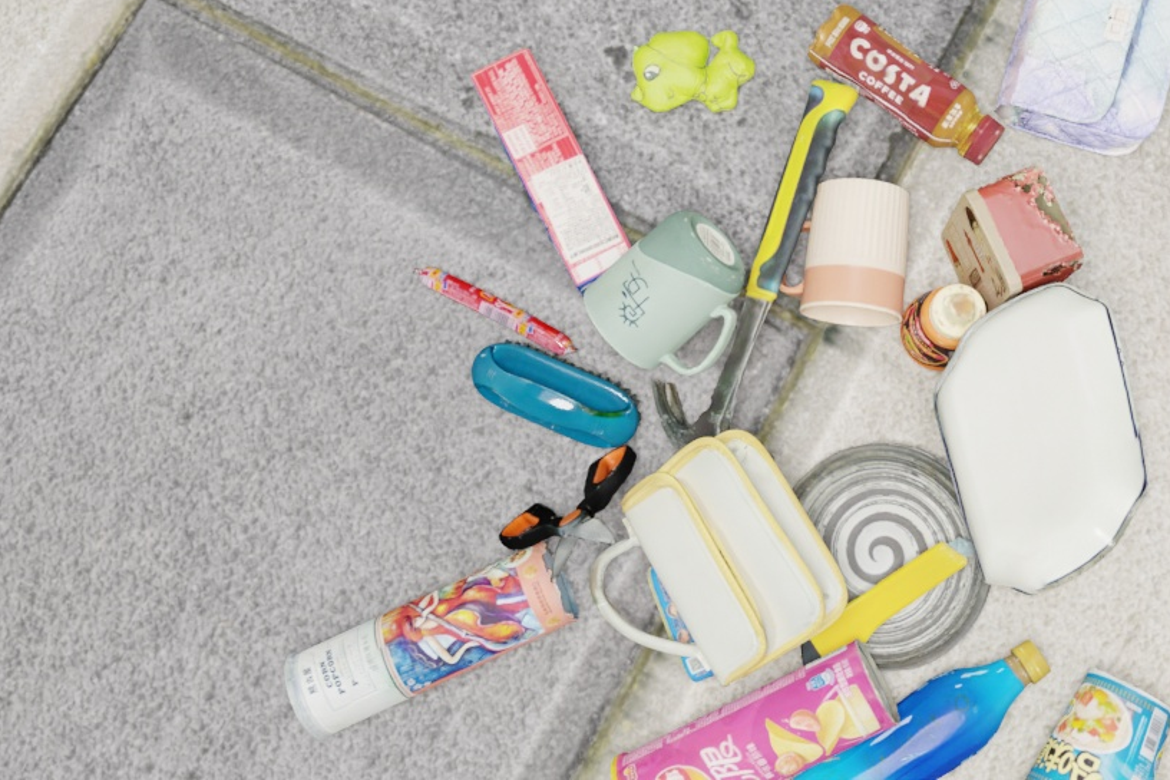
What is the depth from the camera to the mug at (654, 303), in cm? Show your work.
Edges: (612, 348), (732, 242)
Real span parallel to the image plane ≈ 12.4 cm
Span in the image = sqrt((732 - 612)^2 + (348 - 242)^2) = 160 px
Focal length ≈ 1320 px
Distance from the camera = focal length * real span / span in the image = 1320 * 12.4 / 160 = 102.3 cm
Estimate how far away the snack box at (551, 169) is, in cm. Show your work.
Edges: (498, 59), (606, 269)
Real span parallel to the image plane ≈ 19.7 cm
Span in the image = sqrt((606 - 498)^2 + (269 - 59)^2) = 236 px
Distance from the camera = focal length * real span / span in the image = 1320 * 19.7 / 236 = 110.2 cm
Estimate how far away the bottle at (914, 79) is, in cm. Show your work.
Edges: (820, 26), (992, 148)
Real span parallel to the image plane ≈ 17.8 cm
Span in the image = sqrt((992 - 820)^2 + (148 - 26)^2) = 211 px
Distance from the camera = focal length * real span / span in the image = 1320 * 17.8 / 211 = 111.4 cm
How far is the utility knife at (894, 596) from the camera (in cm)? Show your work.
Edges: (803, 663), (962, 541)
Real span parallel to the image plane ≈ 15.7 cm
Span in the image = sqrt((962 - 803)^2 + (663 - 541)^2) = 200 px
Distance from the camera = focal length * real span / span in the image = 1320 * 15.7 / 200 = 103.6 cm
